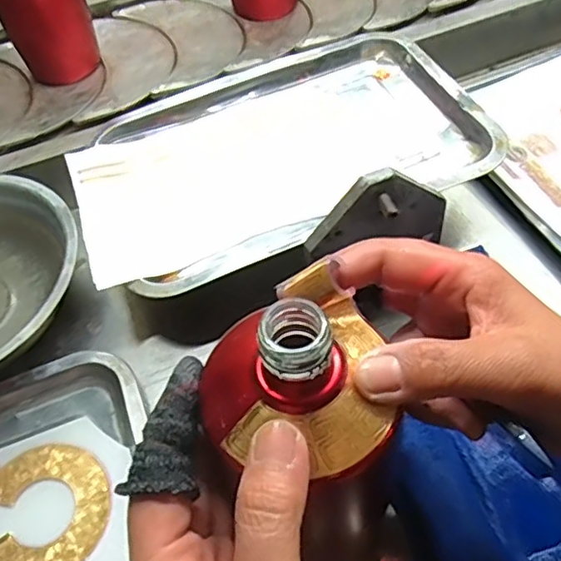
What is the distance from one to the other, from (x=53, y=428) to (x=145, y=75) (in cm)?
36.5

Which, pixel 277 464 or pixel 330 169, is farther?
pixel 330 169

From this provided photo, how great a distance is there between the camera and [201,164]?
0.51m

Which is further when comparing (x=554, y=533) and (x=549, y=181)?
(x=549, y=181)

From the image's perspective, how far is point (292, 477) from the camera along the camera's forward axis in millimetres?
196

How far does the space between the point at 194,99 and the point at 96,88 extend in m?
0.12

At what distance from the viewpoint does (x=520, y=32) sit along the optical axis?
2.186 feet

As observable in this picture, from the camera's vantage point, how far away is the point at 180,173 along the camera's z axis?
1.634ft

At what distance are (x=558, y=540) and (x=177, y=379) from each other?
226 mm

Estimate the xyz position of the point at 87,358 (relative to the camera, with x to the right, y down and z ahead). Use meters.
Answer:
(-0.136, 0.055, 0.421)

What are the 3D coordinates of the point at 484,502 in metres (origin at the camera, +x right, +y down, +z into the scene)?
(0.111, 0.121, 0.326)

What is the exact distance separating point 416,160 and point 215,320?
0.666ft

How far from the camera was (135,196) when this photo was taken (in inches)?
18.59

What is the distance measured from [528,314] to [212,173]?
1.067ft

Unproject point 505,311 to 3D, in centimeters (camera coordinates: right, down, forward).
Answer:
(8.8, 1.2, 23.4)

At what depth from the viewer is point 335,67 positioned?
0.55 m

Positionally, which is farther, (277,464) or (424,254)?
(424,254)

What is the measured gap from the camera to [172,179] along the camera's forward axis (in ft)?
1.61

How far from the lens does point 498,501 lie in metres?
0.33

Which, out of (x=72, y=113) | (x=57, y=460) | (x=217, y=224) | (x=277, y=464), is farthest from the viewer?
(x=72, y=113)

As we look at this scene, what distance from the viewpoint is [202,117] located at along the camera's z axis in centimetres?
53.4

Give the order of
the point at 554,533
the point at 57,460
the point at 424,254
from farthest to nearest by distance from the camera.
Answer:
the point at 57,460, the point at 554,533, the point at 424,254

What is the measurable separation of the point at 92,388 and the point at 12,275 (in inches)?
5.33
